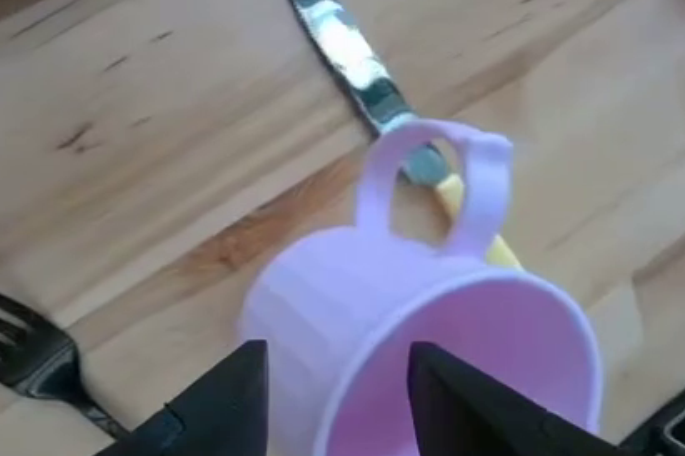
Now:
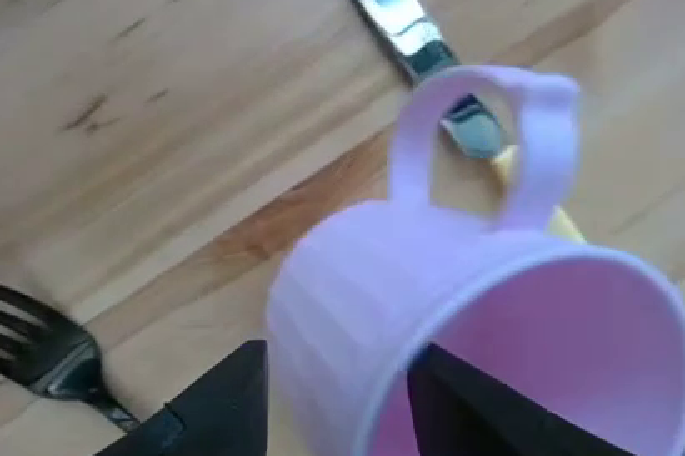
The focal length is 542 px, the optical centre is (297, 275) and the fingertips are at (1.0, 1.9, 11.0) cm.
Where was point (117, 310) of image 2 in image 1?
[96, 315]
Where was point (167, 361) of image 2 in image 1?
[142, 364]
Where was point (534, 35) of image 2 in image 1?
[470, 80]
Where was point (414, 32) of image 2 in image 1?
[364, 67]
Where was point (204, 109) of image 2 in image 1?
[181, 134]
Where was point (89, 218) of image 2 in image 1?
[73, 231]
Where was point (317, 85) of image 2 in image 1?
[282, 115]
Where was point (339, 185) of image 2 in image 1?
[301, 205]
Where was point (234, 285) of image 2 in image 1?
[205, 294]
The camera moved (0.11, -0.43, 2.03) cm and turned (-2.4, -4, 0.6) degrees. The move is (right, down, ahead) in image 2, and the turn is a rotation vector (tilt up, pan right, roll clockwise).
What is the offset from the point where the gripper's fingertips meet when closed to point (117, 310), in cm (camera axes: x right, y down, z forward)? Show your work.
Match in image 1: (96, 315)
Lens distortion: small
Without the rotation = (96, 315) rotated by (2.4, 4, -0.6) degrees = (139, 293)
Parallax in x = 139 − 117 = 22 px
Pixels from centre = 139 − 297 = -158 px
Depth = (focal length × move right − pixels from centre × move ahead) / parallax = (542 × 0.11 − (-158) × 2.03) / 22 = (59.62 − (-320.74)) / 22 = 380.36 / 22 = 17.3 cm
Right of the camera = (x − centre x) × depth / focal length = (117 − 297) × 17.3 / 542 = -5.7 cm
Down from the camera = (y − centre y) × depth / focal length = (310 − 275) × 17.3 / 542 = 1.1 cm
Offset = (right, down, depth) − fingertips = (-5.7, 1.1, 17.3) − (1.0, 1.9, 11.0) = (-6.7, -0.8, 6.3) cm
Would the fingertips close on that exact spot? no
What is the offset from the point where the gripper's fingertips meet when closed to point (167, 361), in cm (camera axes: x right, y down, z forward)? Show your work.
Match in image 1: (142, 364)
Lens distortion: small
Without the rotation = (142, 364) rotated by (2.4, 4, -0.6) degrees = (184, 341)
Parallax in y = 341 − 361 = -20 px
Pixels from centre = 341 − 275 = 66 px
Depth = (focal length × move down − pixels from centre × move ahead) / parallax = (542 × (-0.43) − 66 × 2.03) / (-20) = (-233.06 − 133.98) / (-20) = -367.04 / (-20) = 18.4 cm
Right of the camera = (x − centre x) × depth / focal length = (167 − 297) × 18.4 / 542 = -4.4 cm
Down from the camera = (y − centre y) × depth / focal length = (361 − 275) × 18.4 / 542 = 2.9 cm
Offset = (right, down, depth) − fingertips = (-4.4, 2.9, 18.4) − (1.0, 1.9, 11.0) = (-5.4, 1.0, 7.4) cm
Would the fingertips close on that exact spot? no
